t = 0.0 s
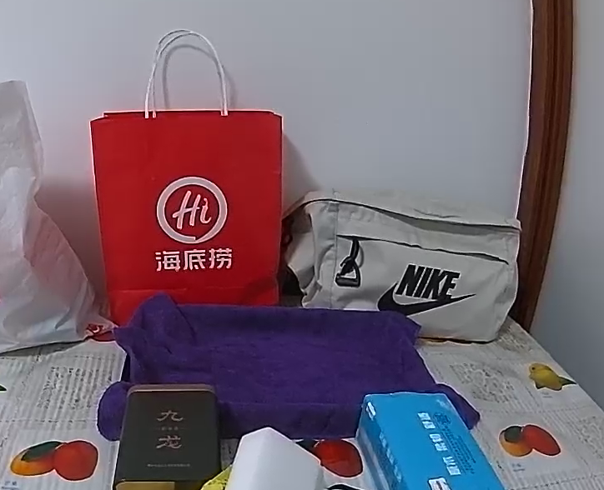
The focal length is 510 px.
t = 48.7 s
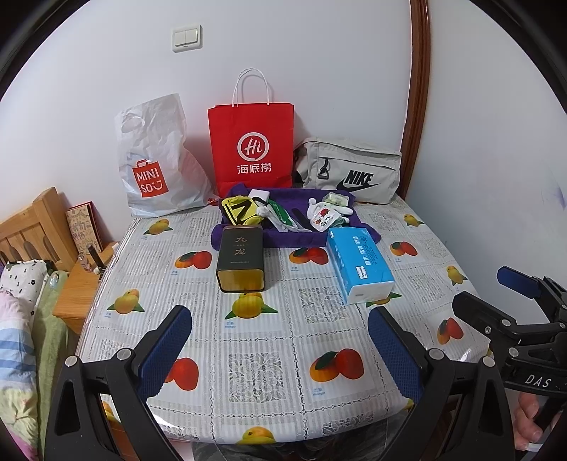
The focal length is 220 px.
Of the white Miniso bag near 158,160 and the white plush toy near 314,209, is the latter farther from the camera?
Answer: yes
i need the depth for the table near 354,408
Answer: ~229 mm
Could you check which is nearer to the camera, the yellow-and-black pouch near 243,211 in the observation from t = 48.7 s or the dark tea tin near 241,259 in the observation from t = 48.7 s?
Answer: the dark tea tin
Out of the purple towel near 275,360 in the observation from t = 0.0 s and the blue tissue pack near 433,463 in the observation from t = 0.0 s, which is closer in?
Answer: the blue tissue pack
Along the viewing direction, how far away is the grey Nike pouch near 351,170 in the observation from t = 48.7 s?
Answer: ~591 mm
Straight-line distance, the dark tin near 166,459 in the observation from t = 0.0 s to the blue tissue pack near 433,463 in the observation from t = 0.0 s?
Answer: ~210 mm
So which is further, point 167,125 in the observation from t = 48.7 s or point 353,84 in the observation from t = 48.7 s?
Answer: point 353,84 in the observation from t = 48.7 s
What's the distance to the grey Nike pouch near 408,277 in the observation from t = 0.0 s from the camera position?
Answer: ~676 mm
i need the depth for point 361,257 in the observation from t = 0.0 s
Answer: ~677 mm
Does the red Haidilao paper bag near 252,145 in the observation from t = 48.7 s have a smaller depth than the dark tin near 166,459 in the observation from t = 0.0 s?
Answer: no
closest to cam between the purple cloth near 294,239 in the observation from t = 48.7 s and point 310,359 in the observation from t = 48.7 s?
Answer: point 310,359 in the observation from t = 48.7 s
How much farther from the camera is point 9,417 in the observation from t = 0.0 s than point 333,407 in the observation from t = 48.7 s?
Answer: 204 mm
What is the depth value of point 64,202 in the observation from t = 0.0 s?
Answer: ~676 mm
